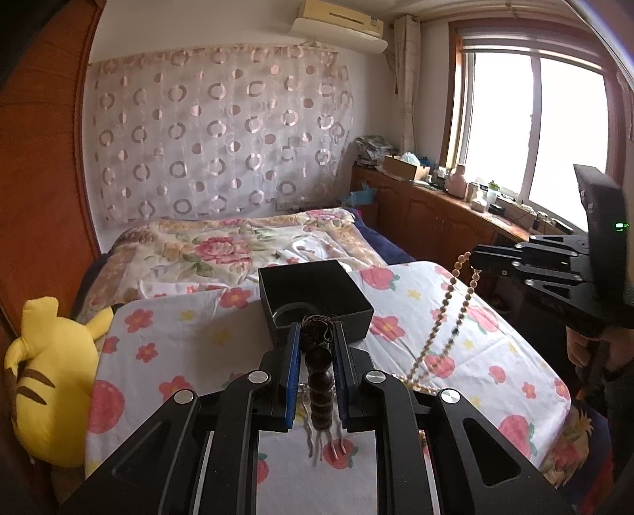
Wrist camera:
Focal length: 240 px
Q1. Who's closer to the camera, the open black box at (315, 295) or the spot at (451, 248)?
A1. The open black box at (315, 295) is in front.

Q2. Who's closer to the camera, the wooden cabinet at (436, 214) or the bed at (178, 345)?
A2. The bed is in front.

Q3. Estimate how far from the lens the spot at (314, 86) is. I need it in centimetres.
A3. It's 166.0 centimetres away.

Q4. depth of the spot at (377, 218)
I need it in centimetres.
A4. Maybe 203.6 centimetres.

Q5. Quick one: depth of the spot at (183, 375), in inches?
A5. 9.7 inches, roughly.

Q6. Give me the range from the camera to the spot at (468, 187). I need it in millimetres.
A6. It's about 1425 millimetres away.

